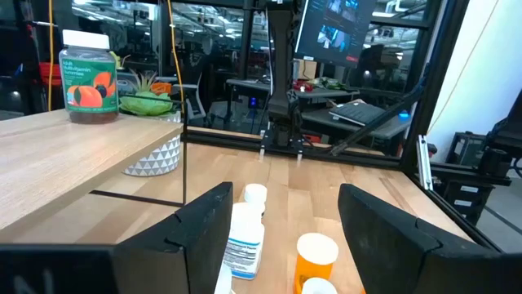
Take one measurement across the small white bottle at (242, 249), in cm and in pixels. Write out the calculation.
True size ≈ 8.9 cm
Endpoints: (238, 276), (251, 204)
Apparent size = √((251 - 238)² + (276 - 204)²) = 73 px
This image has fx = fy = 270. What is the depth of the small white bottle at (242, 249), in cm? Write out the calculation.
Distance = focal length × true size / apparent size = 270 × 8.9 / 73 = 32.9 cm
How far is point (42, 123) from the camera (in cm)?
33.9
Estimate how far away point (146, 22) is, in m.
3.187
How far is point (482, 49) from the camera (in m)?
3.224
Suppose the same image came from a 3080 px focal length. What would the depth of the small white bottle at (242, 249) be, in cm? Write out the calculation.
Distance = focal length × true size / apparent size = 3080 × 8.9 / 73 = 375.5 cm
